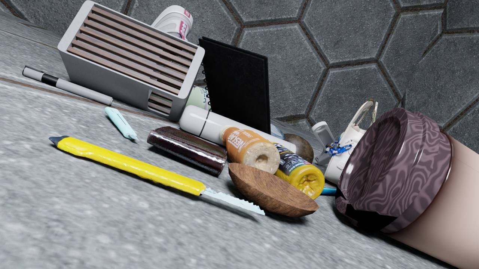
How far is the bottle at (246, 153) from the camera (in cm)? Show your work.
Opposite edges: (221, 139), (280, 157)
True size across the line of sight: about 9.8 cm
Size in the image = sqrt((280 - 221)^2 + (157 - 139)^2) = 62 px
Focal length: about 340 px
Depth = focal length * true size / size in the image = 340 * 9.8 / 62 = 53.7 cm
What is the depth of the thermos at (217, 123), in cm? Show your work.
Opposite edges: (184, 108), (296, 152)
True size across the line of sight: about 23.0 cm
Size in the image = sqrt((296 - 184)^2 + (152 - 108)^2) = 120 px
Depth = focal length * true size / size in the image = 340 * 23.0 / 120 = 65.2 cm
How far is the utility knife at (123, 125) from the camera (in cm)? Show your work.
Opposite edges: (107, 107), (134, 140)
True size across the line of sight: about 5.7 cm
Size in the image = sqrt((134 - 107)^2 + (140 - 107)^2) = 43 px
Depth = focal length * true size / size in the image = 340 * 5.7 / 43 = 45.1 cm
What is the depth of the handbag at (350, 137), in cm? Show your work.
Opposite edges: (373, 100), (326, 180)
True size across the line of sight: about 20.2 cm
Size in the image = sqrt((373 - 326)^2 + (180 - 100)^2) = 93 px
Depth = focal length * true size / size in the image = 340 * 20.2 / 93 = 73.8 cm
